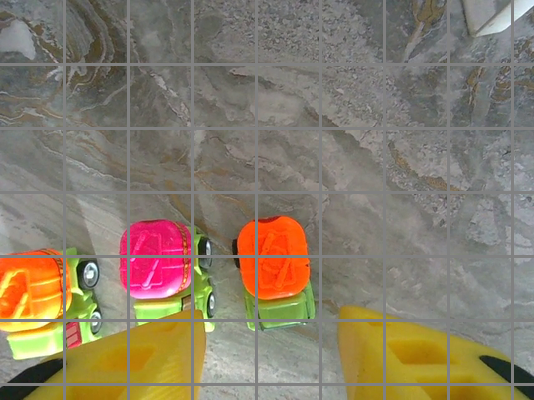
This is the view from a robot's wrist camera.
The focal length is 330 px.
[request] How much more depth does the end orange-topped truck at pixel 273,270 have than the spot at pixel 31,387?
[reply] 0.058 m
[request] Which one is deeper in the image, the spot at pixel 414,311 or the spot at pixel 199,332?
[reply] The spot at pixel 414,311
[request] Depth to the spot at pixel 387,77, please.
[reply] 0.148 m
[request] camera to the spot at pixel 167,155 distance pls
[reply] 0.154 m
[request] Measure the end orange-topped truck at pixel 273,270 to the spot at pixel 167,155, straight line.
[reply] 0.079 m
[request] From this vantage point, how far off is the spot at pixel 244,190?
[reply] 0.151 m
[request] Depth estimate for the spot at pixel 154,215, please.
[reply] 0.154 m
